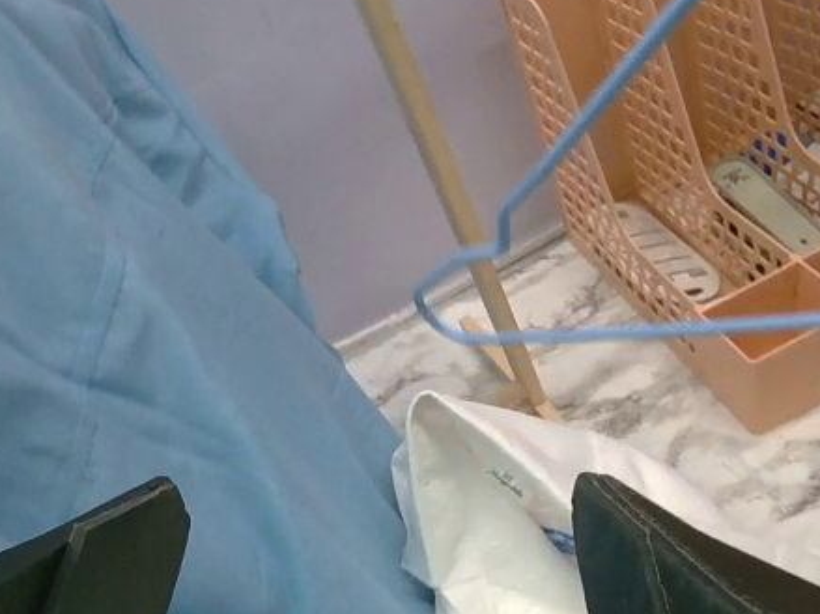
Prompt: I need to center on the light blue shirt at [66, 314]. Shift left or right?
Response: I'm going with left.

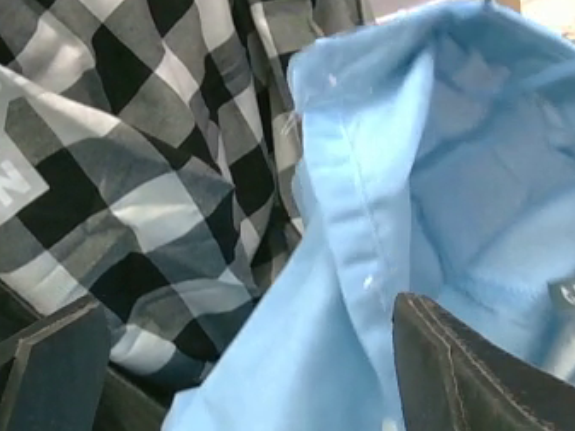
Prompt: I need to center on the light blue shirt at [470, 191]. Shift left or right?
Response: I'm going with right.

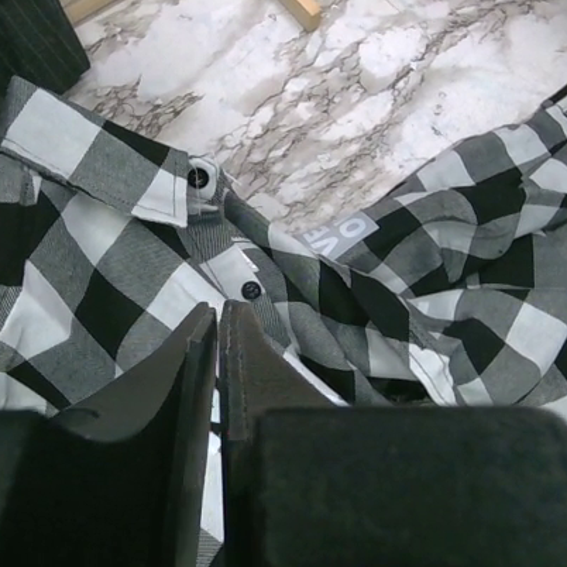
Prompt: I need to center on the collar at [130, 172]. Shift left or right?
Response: I'm going with left.

